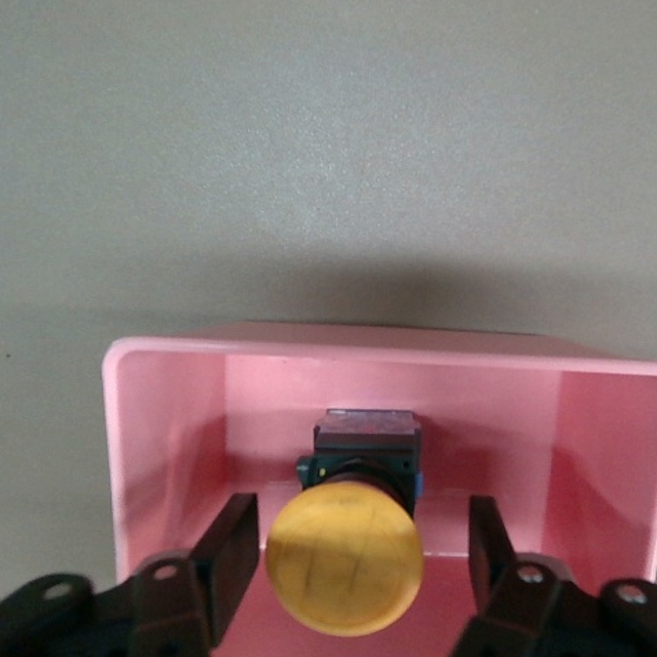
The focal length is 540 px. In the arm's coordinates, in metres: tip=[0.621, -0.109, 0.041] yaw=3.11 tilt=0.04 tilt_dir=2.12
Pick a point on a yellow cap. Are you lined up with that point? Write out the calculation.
Yellow cap: pixel (345, 576)
Going straight down, the gripper lands at: (366, 522)
Error right in the picture ≈ -0.003 m
Error up in the picture ≈ 0.006 m, ignoring height (the point only appears below the landing spot because of the viewpoint)
Picture right, in the arm's axes = (cos(yaw), sin(yaw)) = (cos(3.11), sin(3.11)) = (-1.000, 0.032)
Picture up, in the arm's axes = (-sin(yaw), cos(yaw)) = (-0.032, -1.000)
Move = error right × picture right + error up × picture up = -0.003 × (-1.000, 0.032) + 0.006 × (-0.032, -1.000) = (0.003, -0.006) m
New position = tip + move = (0.621, -0.109) + (0.003, -0.006) = (0.624, -0.115) m
Length of the move = √(0.003² + (-0.006)²) = 0.007 m
Lined up (within 0.02 m)? 0.007 < 0.02, so yes
